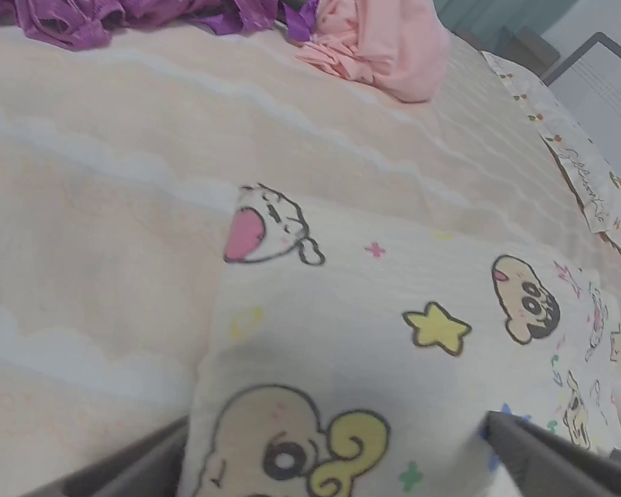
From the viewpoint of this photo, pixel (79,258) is 9.3 centimeters away.
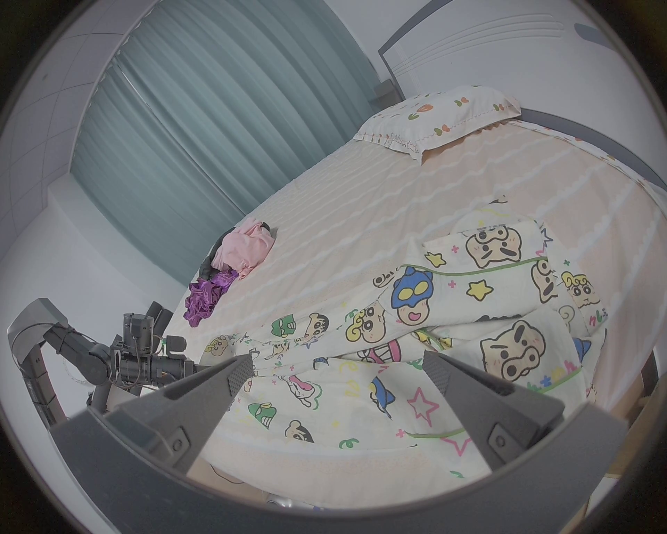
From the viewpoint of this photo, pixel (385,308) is 16.5 centimeters away.
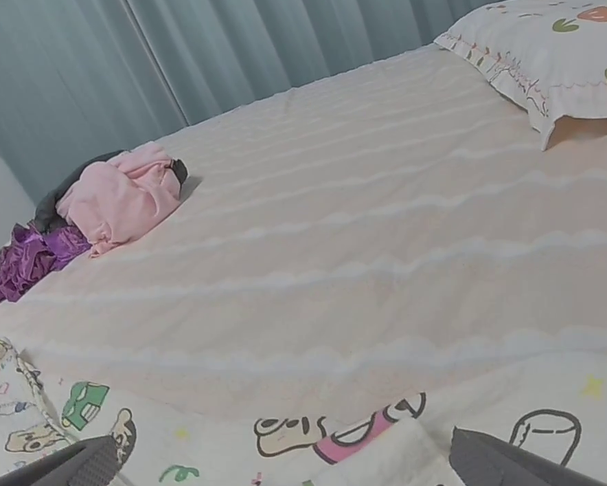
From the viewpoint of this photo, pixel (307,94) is 97.0 centimeters away.
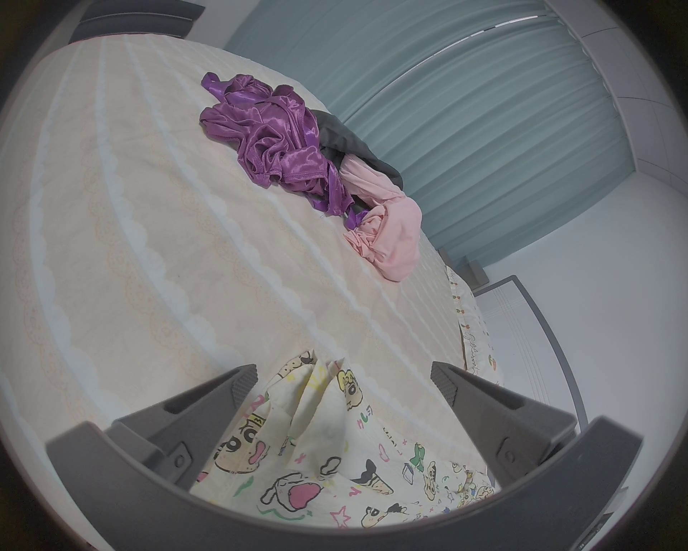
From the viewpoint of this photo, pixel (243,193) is 18.4 centimeters away.
